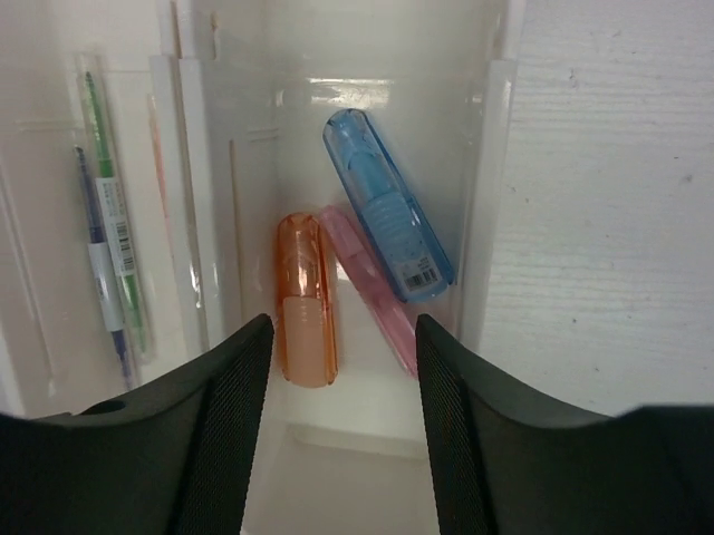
Input: Can you tell how far the surface at (191, 227) is from the camera?
[A] 8 centimeters [B] 15 centimeters
Output: [B] 15 centimeters
Input: Based on this photo, what's the distance between the surface at (225, 436) and the surface at (590, 388)?
[A] 18 centimeters [B] 11 centimeters
Output: [A] 18 centimeters
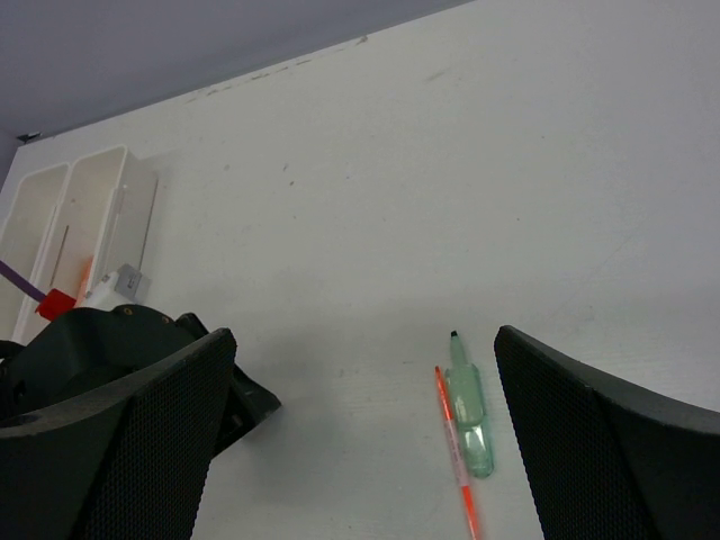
Input: Can you tell how far the surface at (145, 279) is from the camera?
[A] 54 centimeters [B] 85 centimeters
Output: [A] 54 centimeters
Input: Based on this photo, what's the distance between the surface at (419, 512) and the surface at (37, 92)?
[A] 38 centimeters [B] 83 centimeters
Output: [B] 83 centimeters
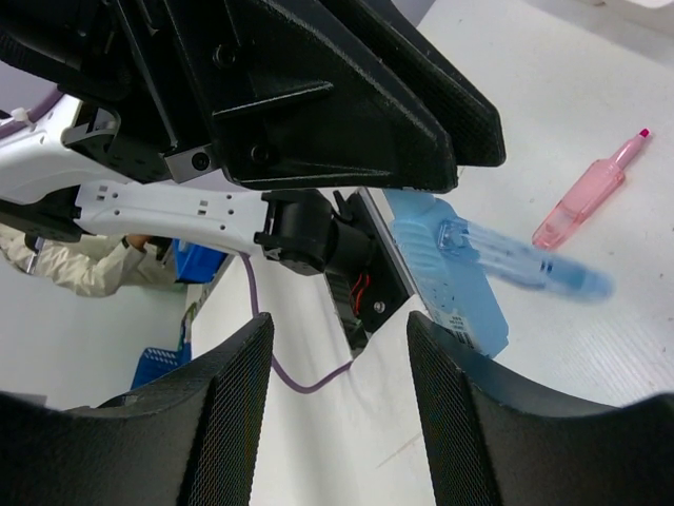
Input: Can you tell how far the surface at (339, 58) is from the camera?
[A] 16 centimeters [B] 5 centimeters [C] 9 centimeters [D] 30 centimeters
Output: [C] 9 centimeters
Input: Based on this photo, what's the distance between the surface at (291, 423) and the surface at (54, 344)?
[A] 223 centimeters [B] 158 centimeters
Output: [A] 223 centimeters
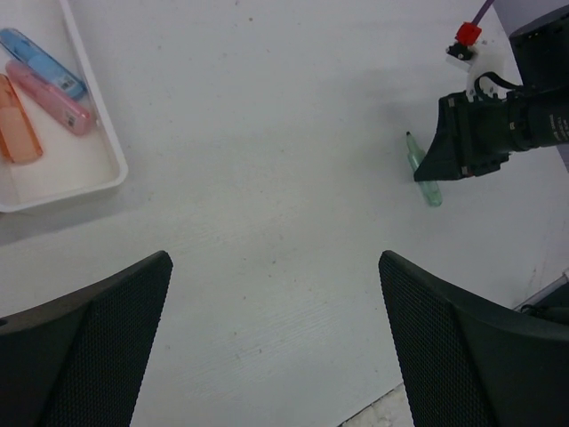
Input: Can you tell how far the surface at (109, 105) is from the camera?
[A] 35 centimeters [B] 15 centimeters [C] 23 centimeters [D] 10 centimeters
Output: [A] 35 centimeters
Input: Based on this photo, what's the distance between the surface at (112, 207) and the surface at (158, 98)?
[A] 13 centimeters [B] 8 centimeters
Output: [A] 13 centimeters
